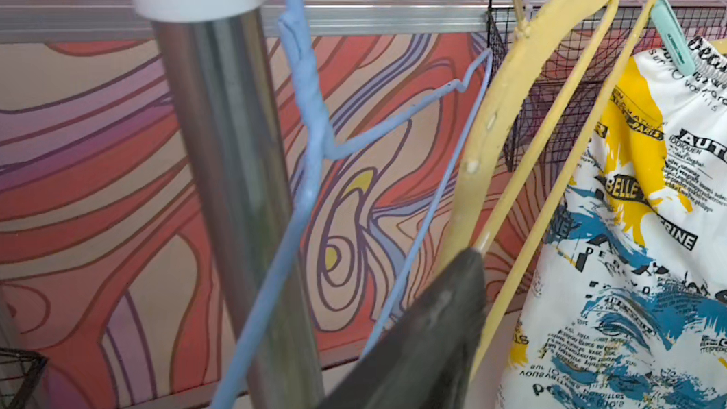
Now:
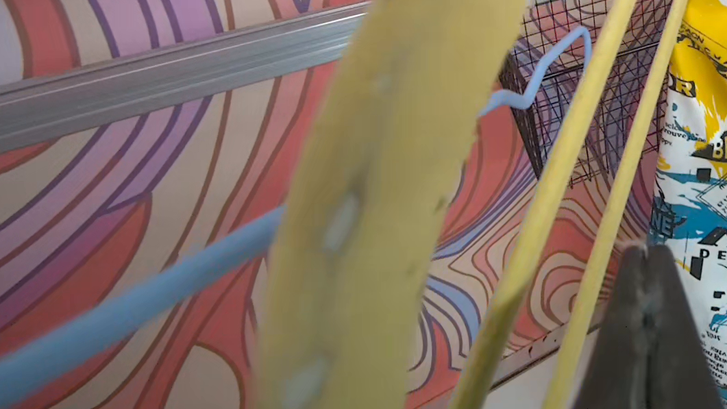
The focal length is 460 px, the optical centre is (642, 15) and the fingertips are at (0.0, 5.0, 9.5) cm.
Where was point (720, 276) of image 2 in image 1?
[597, 270]
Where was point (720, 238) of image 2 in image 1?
[603, 243]
